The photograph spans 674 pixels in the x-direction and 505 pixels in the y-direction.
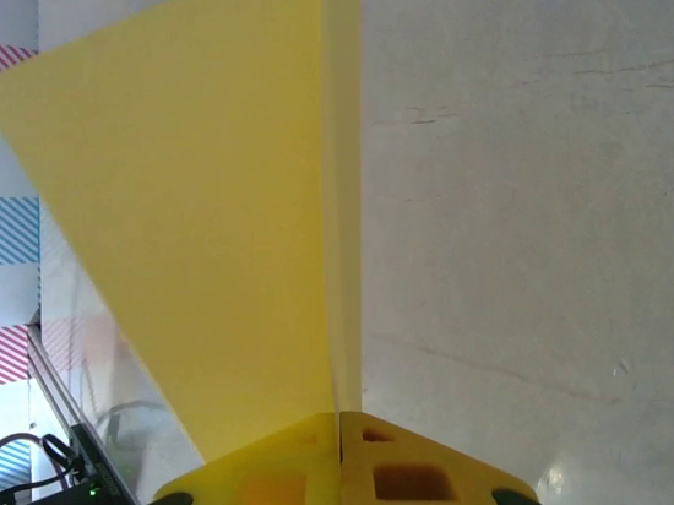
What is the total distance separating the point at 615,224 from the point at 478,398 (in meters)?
0.070

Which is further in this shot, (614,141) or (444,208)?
(444,208)

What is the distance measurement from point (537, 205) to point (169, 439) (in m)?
0.303

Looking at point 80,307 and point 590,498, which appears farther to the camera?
point 80,307

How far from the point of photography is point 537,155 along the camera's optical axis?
14.1cm

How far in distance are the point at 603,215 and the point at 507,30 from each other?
0.205 feet

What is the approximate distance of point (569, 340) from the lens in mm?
139

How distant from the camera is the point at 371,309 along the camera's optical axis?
0.191 metres

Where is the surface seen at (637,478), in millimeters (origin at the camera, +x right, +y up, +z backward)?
(81, -61, -128)

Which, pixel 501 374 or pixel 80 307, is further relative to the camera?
pixel 80 307

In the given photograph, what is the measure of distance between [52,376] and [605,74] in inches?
24.73

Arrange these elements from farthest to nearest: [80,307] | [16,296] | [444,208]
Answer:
[16,296]
[80,307]
[444,208]

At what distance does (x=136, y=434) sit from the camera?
38.3 cm

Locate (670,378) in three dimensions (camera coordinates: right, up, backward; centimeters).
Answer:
(8.5, -3.2, -12.1)

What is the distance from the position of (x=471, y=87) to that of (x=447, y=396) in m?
0.105

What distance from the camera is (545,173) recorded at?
140 mm

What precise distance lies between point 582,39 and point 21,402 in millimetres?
792

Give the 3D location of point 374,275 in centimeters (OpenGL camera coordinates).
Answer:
(1.5, -0.9, -19.0)

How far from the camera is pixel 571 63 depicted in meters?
0.133

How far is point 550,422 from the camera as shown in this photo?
0.144 m

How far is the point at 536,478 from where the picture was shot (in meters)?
0.148

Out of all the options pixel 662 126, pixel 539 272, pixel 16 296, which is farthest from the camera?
pixel 16 296

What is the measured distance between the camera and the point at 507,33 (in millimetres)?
145
